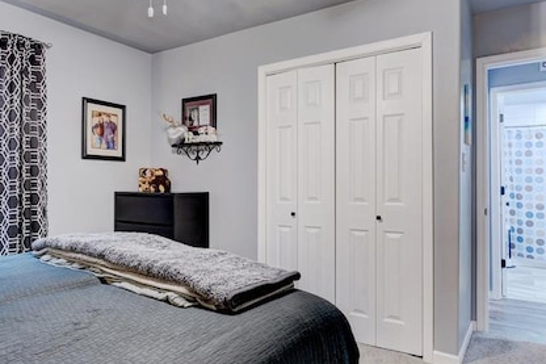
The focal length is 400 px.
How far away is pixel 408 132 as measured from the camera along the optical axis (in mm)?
2638

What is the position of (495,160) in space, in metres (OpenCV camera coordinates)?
(2.17, -0.20, 3.85)

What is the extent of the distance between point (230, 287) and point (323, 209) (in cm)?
185

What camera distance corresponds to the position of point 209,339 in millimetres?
962

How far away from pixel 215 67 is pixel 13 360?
310cm

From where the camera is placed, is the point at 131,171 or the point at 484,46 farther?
the point at 131,171

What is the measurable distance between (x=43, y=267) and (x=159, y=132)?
2.47 metres

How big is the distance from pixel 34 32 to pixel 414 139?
2949 millimetres

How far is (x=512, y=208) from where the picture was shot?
580 centimetres

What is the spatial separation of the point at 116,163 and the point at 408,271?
2701 millimetres

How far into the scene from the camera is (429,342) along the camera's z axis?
2.50 meters

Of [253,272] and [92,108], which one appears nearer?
[253,272]

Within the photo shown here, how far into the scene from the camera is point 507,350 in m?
2.67

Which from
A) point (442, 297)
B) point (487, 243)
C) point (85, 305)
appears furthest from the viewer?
point (487, 243)

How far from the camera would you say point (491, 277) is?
3.97 metres

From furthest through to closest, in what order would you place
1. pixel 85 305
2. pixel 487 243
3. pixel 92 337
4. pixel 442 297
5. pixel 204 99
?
pixel 204 99 → pixel 487 243 → pixel 442 297 → pixel 85 305 → pixel 92 337

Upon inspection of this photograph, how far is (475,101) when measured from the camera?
124 inches

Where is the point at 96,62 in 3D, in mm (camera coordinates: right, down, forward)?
(-1563, -1055, 3528)

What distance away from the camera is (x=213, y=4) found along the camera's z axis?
2.93 meters

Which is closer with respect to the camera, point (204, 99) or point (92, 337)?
point (92, 337)

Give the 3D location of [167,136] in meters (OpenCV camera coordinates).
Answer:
(-1.01, -0.44, 3.80)

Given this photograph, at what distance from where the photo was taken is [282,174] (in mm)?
3181

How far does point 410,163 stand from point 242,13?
171 cm
